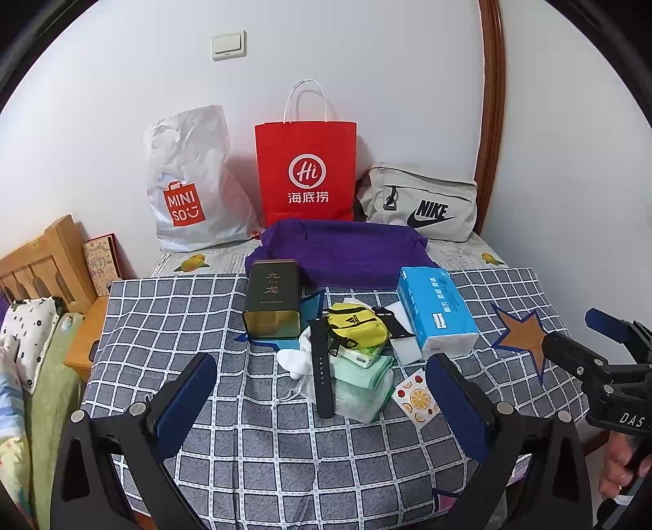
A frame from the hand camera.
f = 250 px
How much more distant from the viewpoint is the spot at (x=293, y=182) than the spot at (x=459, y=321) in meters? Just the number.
0.240

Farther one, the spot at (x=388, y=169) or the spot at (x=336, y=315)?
spot at (x=388, y=169)

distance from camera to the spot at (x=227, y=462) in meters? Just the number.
0.211

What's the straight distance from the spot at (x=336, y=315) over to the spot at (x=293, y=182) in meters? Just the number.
0.354

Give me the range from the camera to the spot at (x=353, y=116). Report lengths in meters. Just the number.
0.571

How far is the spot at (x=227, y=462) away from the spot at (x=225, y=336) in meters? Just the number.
0.186

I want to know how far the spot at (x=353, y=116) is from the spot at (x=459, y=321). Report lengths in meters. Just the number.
0.582

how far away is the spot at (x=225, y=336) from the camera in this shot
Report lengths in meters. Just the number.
0.349

